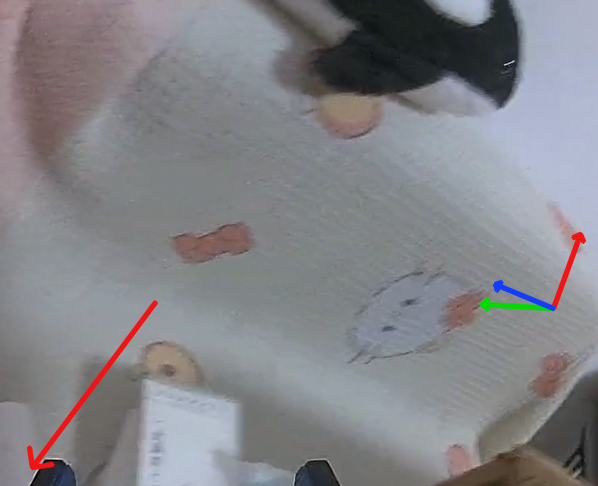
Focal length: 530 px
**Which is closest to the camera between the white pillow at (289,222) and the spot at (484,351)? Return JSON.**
{"answer": "white pillow at (289,222)"}

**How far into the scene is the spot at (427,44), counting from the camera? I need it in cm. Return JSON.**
{"answer_cm": 29.7}

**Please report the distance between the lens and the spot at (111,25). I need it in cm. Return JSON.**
{"answer_cm": 26.4}

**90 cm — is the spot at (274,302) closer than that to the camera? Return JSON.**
{"answer": true}

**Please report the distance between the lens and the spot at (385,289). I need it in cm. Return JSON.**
{"answer_cm": 44.2}

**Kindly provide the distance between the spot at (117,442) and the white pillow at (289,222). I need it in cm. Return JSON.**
{"answer_cm": 20.3}

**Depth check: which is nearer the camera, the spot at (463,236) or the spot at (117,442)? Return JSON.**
{"answer": "spot at (117,442)"}

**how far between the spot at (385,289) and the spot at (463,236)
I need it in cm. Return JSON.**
{"answer_cm": 8.3}

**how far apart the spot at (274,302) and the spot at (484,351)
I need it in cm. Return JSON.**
{"answer_cm": 22.4}

